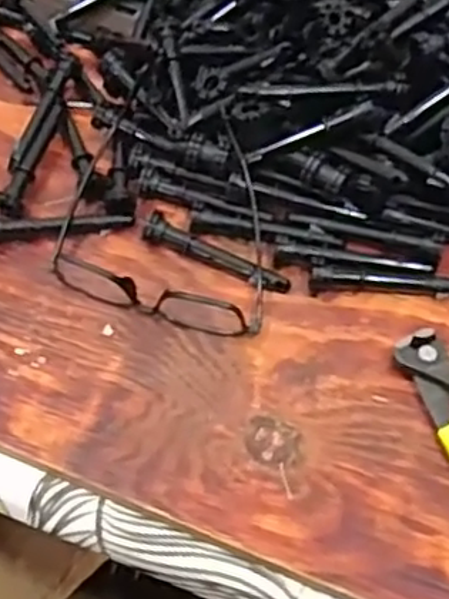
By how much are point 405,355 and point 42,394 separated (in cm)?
20.1

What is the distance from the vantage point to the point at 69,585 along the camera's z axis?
79.2 centimetres

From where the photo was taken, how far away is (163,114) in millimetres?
546

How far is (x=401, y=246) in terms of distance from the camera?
0.497 m

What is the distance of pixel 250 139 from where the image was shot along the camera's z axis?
0.517 meters

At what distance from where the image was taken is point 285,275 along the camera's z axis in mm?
490

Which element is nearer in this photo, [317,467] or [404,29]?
[317,467]

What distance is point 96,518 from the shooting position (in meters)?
0.433

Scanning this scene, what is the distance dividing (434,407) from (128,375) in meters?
0.166

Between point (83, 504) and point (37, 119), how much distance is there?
26.7 cm

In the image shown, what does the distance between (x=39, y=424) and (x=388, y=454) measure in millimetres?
186

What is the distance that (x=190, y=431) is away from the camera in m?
0.441

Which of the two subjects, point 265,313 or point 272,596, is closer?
point 272,596

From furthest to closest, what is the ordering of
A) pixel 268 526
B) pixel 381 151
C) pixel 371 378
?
pixel 381 151 → pixel 371 378 → pixel 268 526

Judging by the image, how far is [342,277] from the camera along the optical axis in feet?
1.560

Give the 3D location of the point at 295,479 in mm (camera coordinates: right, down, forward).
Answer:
(36, 91, 425)

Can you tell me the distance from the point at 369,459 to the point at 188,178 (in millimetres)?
209

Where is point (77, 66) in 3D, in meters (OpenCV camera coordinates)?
(-0.106, -0.169, 0.570)

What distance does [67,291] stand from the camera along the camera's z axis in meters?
0.488

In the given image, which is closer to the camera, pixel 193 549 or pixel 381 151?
pixel 193 549

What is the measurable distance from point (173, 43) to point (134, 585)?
0.617 meters

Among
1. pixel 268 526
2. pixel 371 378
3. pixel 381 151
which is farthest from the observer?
pixel 381 151

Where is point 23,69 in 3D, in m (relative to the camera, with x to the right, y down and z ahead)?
(-0.152, -0.175, 0.595)
